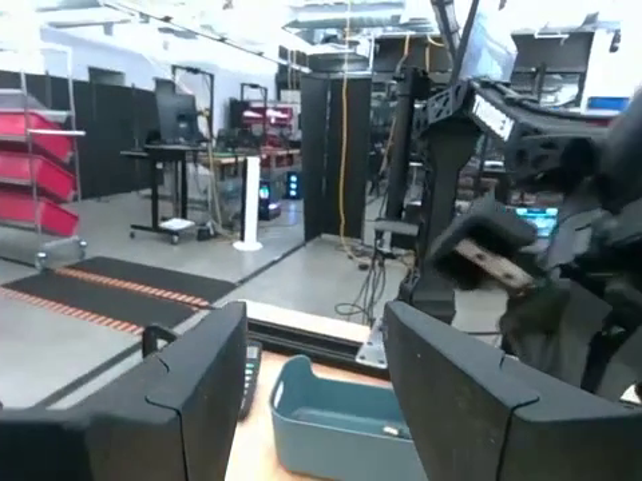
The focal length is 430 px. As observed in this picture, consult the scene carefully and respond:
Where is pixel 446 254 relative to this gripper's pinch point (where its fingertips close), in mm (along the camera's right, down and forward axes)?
(75, -11, 161)

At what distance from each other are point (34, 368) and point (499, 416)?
250.8 cm

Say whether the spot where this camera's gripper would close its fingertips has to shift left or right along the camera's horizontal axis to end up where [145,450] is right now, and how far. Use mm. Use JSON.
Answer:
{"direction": "left", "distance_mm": 19}

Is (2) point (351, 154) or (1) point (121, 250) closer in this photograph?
(1) point (121, 250)

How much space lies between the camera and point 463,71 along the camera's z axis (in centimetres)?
101.1

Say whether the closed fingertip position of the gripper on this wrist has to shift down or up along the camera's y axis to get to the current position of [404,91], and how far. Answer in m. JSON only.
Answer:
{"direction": "up", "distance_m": 0.404}

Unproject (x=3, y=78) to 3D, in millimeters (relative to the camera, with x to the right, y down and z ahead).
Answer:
(-2854, -1463, 3639)

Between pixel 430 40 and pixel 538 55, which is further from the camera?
pixel 430 40

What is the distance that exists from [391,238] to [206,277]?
2.555 meters

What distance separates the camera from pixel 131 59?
5093 millimetres

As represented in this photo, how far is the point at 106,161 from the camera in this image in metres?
5.144

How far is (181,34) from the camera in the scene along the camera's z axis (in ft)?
16.605

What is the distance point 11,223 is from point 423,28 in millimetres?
4685

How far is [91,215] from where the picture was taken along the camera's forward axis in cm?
511.2

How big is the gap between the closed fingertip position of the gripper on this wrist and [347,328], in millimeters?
748

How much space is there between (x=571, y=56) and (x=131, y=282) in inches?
187.01

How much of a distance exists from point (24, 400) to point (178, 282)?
1.563 meters

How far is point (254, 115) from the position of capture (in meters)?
5.352

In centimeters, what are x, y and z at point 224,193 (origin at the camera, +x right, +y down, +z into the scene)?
(-117.4, -56.9, 513.9)

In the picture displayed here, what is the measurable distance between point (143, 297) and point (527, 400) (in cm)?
320.9

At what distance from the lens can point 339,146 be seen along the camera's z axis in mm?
4370

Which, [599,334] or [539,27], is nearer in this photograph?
[599,334]

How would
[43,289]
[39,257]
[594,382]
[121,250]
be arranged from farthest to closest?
[121,250] → [39,257] → [43,289] → [594,382]

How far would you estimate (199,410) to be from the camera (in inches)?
2.51

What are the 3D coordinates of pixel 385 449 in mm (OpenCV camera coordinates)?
(65, 213, 443)

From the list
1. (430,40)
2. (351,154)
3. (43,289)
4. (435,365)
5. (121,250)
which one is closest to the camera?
(435,365)

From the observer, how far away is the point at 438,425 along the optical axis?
82 mm
